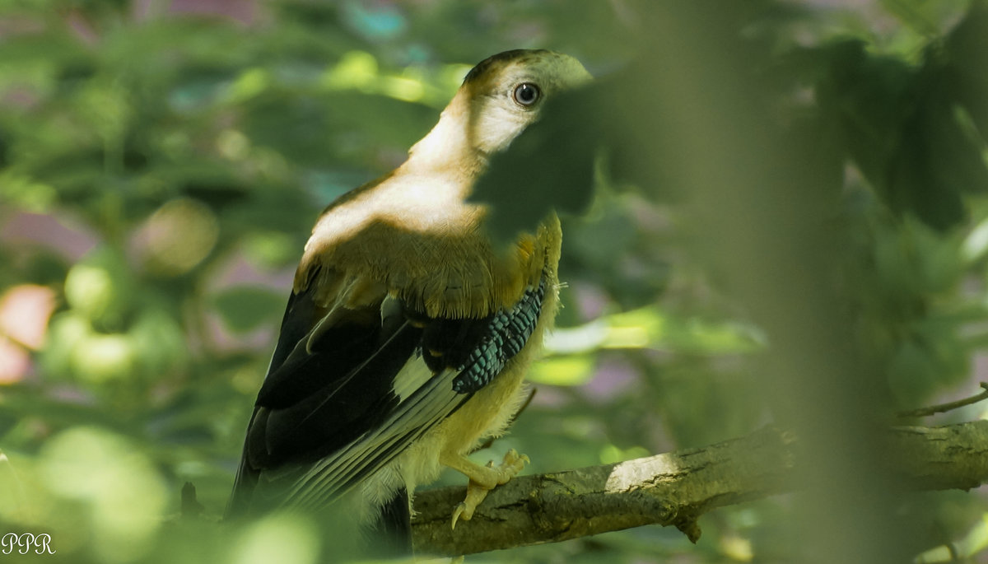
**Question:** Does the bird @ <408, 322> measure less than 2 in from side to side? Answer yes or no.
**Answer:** No

